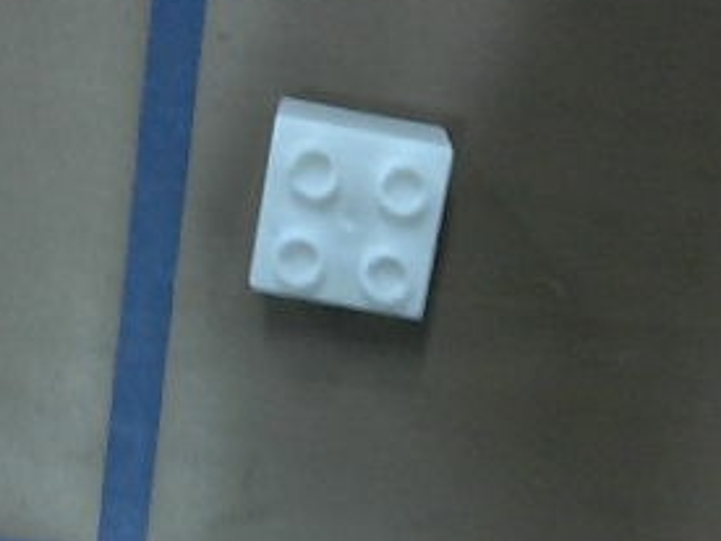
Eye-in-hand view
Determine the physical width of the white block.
about 31mm

